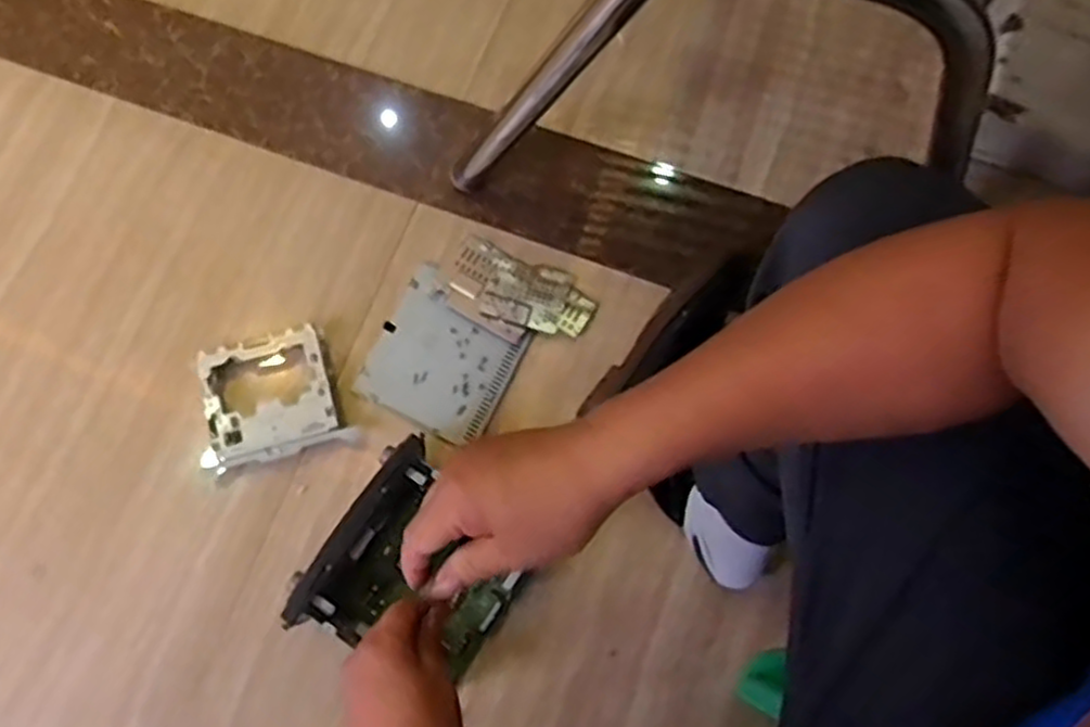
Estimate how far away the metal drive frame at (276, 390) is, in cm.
89.9
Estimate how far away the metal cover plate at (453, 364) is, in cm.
92.0
